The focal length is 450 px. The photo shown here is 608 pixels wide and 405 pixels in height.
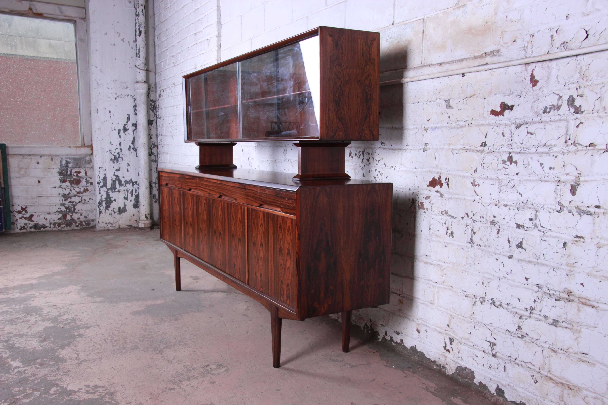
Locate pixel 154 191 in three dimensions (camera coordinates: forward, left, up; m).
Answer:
(5.90, 1.96, 0.15)

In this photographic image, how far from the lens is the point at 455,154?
207cm

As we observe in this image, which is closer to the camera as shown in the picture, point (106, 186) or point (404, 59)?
point (404, 59)

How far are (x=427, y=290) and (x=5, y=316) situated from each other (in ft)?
8.59

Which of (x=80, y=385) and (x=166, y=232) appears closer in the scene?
(x=80, y=385)

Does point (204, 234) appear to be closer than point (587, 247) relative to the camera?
No

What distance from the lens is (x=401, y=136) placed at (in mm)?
2340

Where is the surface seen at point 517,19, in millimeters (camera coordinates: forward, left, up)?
(1777, -843, 724)

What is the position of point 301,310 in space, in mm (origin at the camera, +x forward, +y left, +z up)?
(2023, 13, -485)

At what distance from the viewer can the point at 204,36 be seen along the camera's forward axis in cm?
450

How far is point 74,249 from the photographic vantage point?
4.66 m

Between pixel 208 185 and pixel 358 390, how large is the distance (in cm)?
149

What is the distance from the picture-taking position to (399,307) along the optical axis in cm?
241

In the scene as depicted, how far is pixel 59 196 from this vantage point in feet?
18.4

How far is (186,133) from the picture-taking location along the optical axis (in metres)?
3.69

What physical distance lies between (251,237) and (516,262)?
49.4 inches

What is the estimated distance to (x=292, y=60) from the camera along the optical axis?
2.30 m

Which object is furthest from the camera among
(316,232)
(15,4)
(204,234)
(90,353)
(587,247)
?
(15,4)

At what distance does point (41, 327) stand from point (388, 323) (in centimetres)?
207

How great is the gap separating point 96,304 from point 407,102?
245 centimetres

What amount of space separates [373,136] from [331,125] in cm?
26

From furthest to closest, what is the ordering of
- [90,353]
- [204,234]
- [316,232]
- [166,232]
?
1. [166,232]
2. [204,234]
3. [90,353]
4. [316,232]

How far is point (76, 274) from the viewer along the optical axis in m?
3.80
